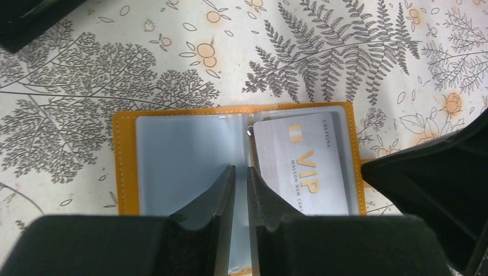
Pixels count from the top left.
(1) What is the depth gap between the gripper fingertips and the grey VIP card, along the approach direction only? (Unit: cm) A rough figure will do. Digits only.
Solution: 2
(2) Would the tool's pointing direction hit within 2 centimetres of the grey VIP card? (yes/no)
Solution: No.
